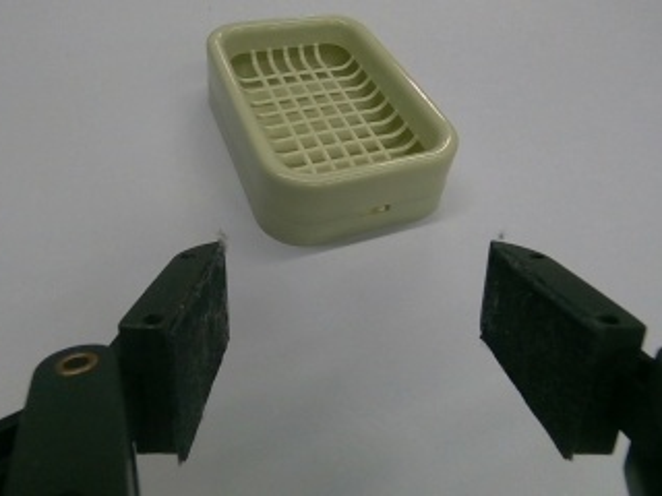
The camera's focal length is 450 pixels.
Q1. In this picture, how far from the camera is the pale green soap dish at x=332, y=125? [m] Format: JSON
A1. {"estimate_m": 0.212}

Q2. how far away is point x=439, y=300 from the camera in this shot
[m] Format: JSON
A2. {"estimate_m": 0.175}

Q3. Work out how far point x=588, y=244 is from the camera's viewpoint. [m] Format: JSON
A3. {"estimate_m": 0.203}

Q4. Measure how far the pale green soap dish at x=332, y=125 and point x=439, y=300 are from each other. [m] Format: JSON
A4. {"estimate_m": 0.096}

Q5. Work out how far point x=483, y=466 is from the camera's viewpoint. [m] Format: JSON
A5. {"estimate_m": 0.140}

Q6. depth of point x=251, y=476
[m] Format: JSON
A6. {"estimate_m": 0.130}

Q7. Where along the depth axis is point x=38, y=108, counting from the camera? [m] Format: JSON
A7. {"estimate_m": 0.216}

